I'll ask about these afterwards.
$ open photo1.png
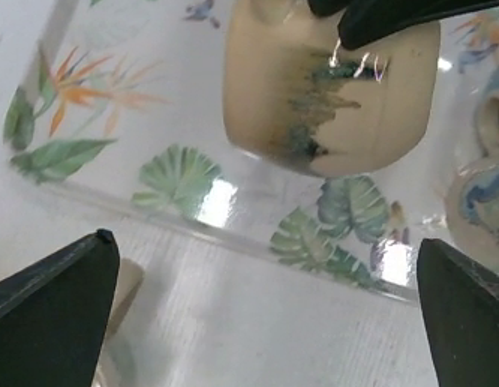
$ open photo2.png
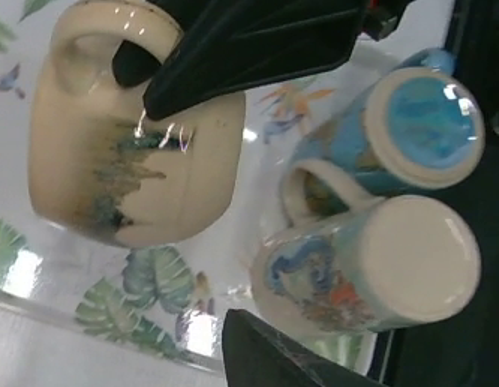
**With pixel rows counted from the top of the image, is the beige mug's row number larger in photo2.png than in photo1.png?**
yes

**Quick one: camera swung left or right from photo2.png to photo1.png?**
left

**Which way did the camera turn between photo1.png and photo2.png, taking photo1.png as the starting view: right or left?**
right

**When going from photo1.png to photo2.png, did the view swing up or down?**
up

